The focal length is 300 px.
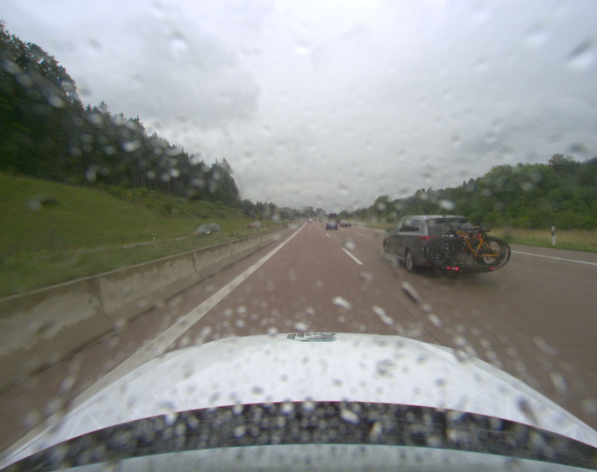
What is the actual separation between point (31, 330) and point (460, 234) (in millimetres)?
6828

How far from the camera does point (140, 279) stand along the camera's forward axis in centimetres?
548

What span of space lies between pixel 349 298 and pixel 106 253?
5.45 m

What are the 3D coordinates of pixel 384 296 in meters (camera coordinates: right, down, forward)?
(1.71, 1.18, 6.01)

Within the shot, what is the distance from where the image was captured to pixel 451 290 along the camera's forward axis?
6.37 metres

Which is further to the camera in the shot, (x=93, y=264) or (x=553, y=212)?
(x=553, y=212)

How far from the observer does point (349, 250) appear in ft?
49.3

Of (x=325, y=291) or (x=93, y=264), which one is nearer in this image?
(x=93, y=264)

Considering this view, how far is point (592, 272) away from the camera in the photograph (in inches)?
316

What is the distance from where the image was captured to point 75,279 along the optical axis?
4271 mm

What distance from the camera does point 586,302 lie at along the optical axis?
518 cm

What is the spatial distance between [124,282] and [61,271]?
1.06 meters

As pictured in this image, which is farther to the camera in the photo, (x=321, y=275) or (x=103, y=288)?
(x=321, y=275)

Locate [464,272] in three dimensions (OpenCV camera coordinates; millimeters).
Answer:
(3092, 657, 5527)

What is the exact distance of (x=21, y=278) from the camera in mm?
3766

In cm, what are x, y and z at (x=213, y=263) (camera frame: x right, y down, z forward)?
(-258, 81, 933)

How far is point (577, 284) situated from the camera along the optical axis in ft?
21.6

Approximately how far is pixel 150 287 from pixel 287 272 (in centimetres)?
411

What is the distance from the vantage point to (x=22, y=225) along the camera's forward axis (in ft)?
105

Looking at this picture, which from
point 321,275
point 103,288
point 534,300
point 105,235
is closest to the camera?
point 103,288

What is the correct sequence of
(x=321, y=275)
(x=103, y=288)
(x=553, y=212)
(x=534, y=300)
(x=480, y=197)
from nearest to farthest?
(x=103, y=288) < (x=534, y=300) < (x=321, y=275) < (x=553, y=212) < (x=480, y=197)

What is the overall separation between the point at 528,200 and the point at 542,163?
11.3 metres

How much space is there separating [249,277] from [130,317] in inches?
150
